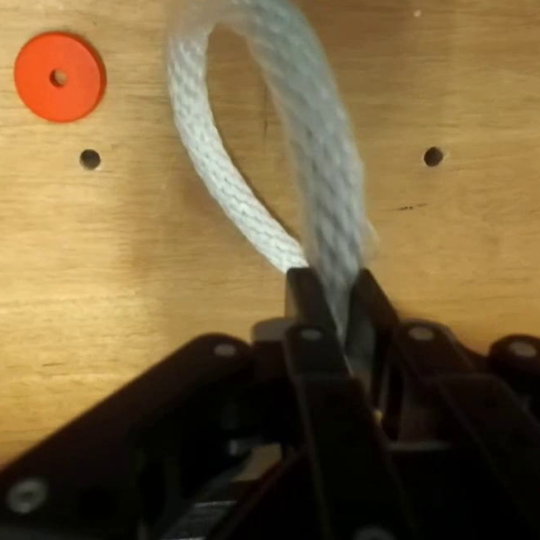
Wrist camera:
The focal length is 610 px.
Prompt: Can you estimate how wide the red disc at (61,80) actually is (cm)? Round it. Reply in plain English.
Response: That'd be about 4 cm.

